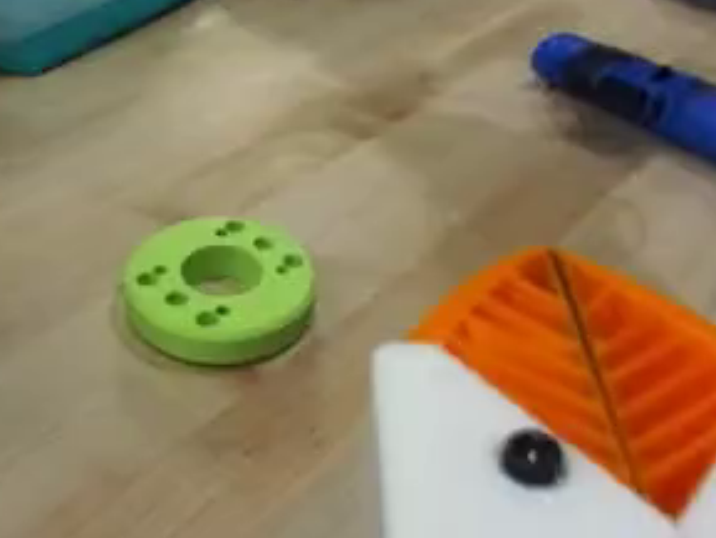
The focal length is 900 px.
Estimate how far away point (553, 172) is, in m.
0.553
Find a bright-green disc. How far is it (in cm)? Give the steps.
Location: (221, 281)
Opposite edges: (122, 291), (313, 291)
Apparent span = 313 - 122 = 191 px
Physical span ≈ 8.5 cm
Distance = focal length * physical span / apparent span = 900 * 8.5 / 191 = 40.1 cm
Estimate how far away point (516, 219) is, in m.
0.508
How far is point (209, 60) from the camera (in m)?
0.631
